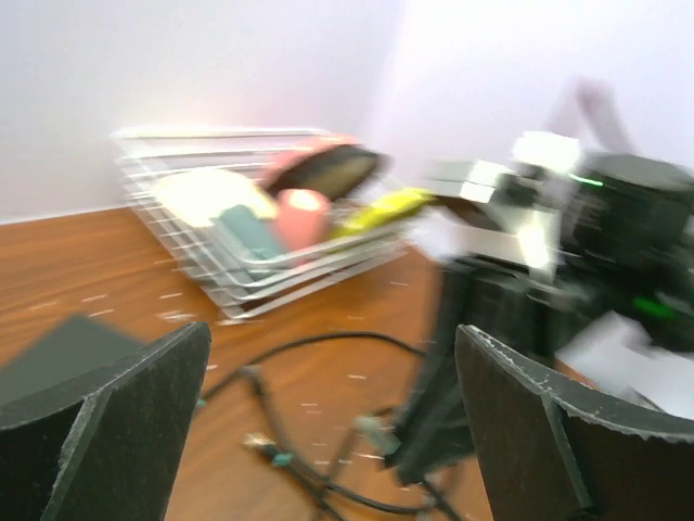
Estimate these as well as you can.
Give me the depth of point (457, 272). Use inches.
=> 9.8
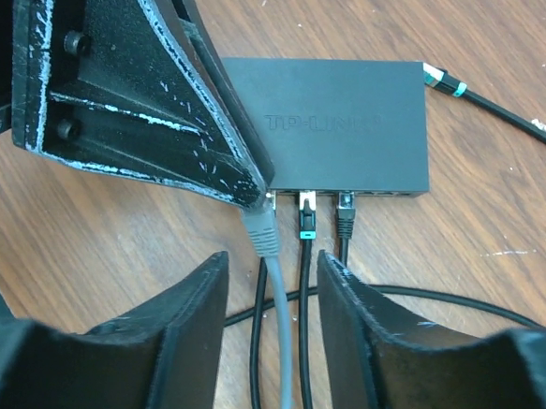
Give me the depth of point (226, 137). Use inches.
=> 5.1
